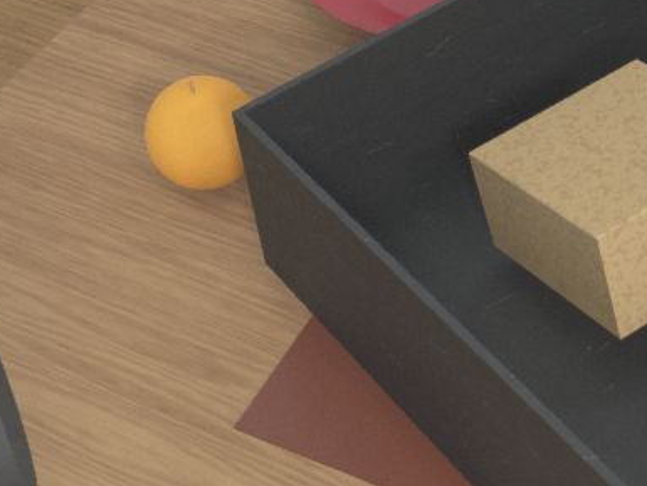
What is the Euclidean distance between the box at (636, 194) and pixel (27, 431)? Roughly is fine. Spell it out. Three hundred fifty-one millimetres
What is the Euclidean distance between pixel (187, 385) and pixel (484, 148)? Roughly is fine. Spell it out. Two hundred nine millimetres
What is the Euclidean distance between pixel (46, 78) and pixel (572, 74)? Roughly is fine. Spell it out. Three hundred fifty-nine millimetres
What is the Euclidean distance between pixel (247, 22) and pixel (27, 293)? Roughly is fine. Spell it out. Two hundred sixty-nine millimetres
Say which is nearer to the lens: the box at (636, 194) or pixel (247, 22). The box at (636, 194)
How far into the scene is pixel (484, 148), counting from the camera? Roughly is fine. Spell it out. Eight hundred seven millimetres
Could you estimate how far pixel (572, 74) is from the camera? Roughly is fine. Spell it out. Nine hundred thirty-six millimetres
